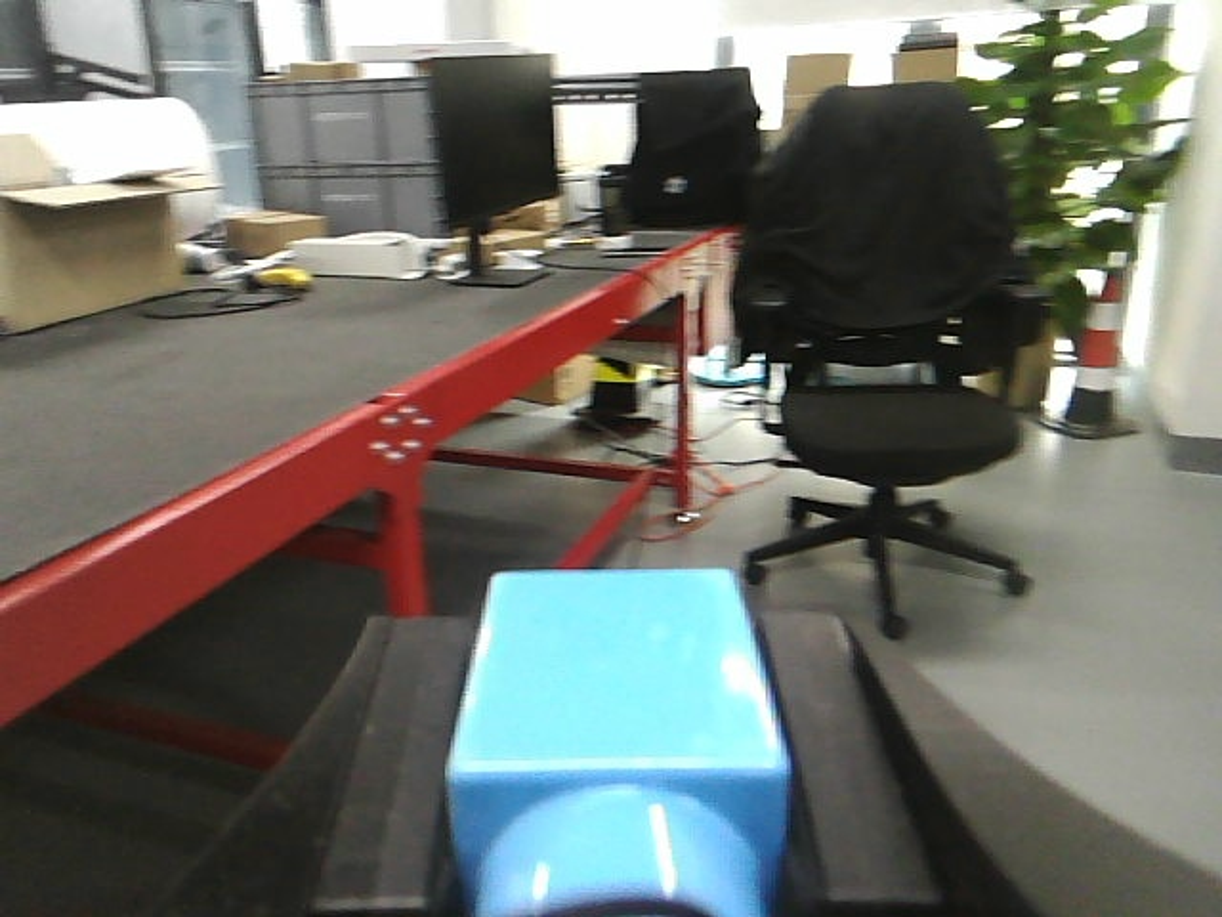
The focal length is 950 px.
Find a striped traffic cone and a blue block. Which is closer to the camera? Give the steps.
Striped traffic cone: at (1089, 419), depth ~ 298.1 cm
Blue block: at (621, 759), depth ~ 8.1 cm
Comparison: 8.1 < 298.1
Answer: blue block
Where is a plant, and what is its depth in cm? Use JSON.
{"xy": [1075, 94], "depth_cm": 291.3}
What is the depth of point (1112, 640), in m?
1.94
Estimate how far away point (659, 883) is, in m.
0.07
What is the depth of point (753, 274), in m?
2.24
